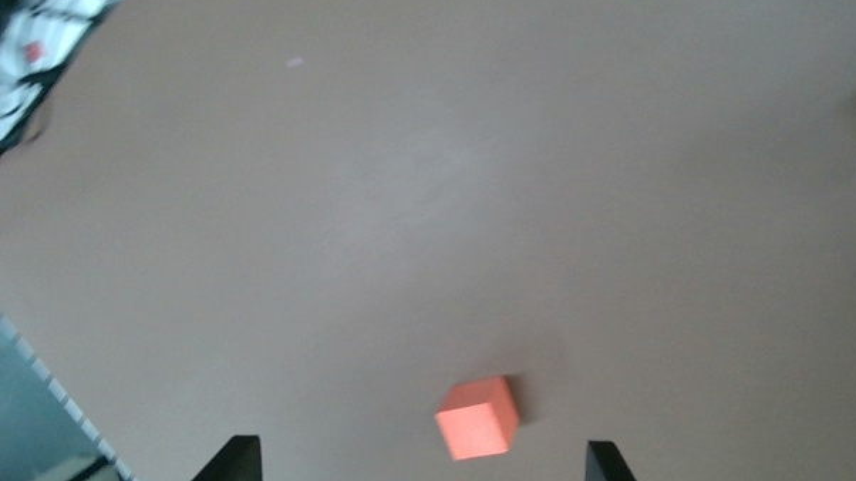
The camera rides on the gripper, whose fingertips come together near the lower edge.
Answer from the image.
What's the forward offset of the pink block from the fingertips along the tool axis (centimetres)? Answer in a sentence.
The pink block is 39.5 centimetres ahead.

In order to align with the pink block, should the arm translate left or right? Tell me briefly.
My answer: right.

